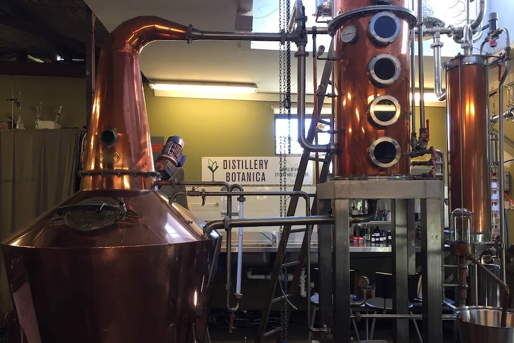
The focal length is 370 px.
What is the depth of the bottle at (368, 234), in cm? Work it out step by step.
Opposite edges: (367, 225), (367, 241)
Physical size ≈ 20.8 cm
Size in pixels = 241 − 225 = 16 px
Distance from the camera = focal length × physical size / size in pixels = 370 × 20.8 / 16 = 481.0 cm
